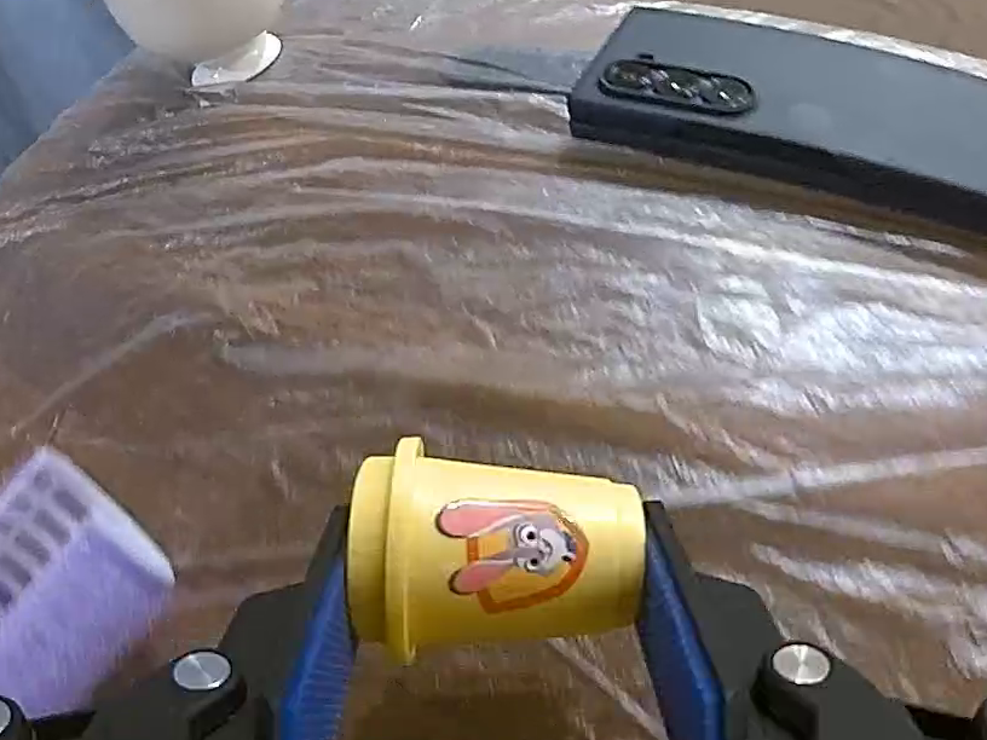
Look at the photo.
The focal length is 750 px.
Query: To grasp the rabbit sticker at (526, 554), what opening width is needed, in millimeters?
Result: 16 mm
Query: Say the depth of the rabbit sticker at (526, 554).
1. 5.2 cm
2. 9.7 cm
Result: 2
